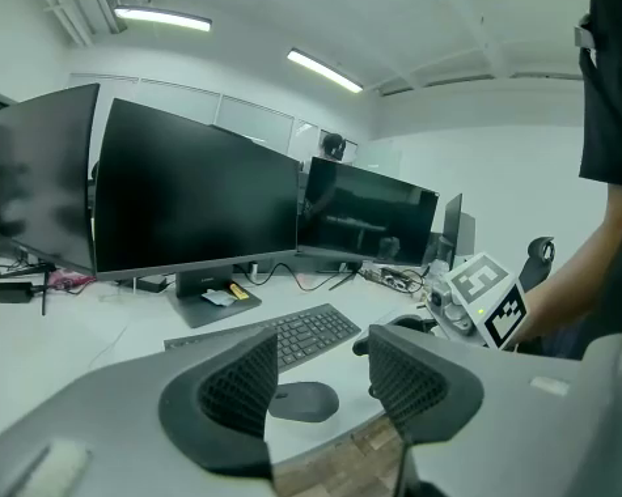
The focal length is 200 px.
**Question:** Can the camera see the mouse right now?
**Answer:** yes

**Question:** So how far away from us is point [270, 229] in this picture?
**Answer:** Close to 578 mm.

